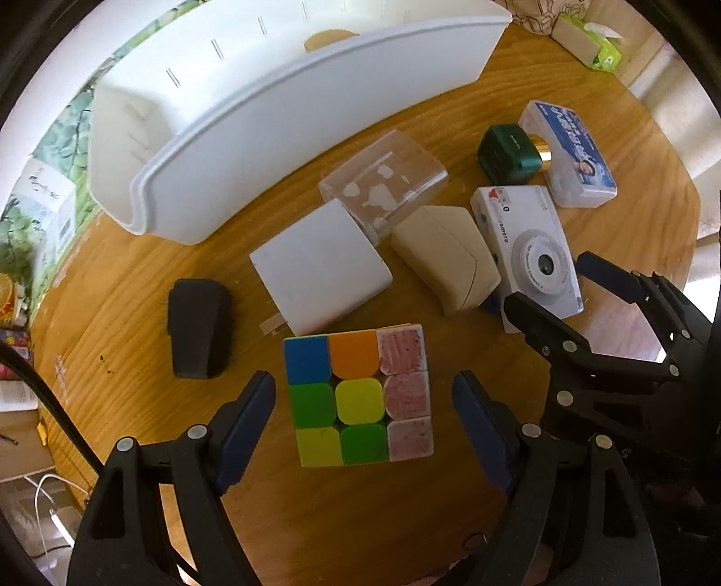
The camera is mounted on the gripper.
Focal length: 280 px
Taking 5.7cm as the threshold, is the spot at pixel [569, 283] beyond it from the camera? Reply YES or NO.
YES

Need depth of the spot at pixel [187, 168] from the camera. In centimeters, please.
10.0cm

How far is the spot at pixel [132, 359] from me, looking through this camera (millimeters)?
157mm

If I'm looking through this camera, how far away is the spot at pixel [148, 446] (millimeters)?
61mm

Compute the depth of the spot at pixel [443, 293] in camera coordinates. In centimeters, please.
13.6cm

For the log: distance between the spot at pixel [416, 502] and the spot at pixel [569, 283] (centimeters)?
16.5cm

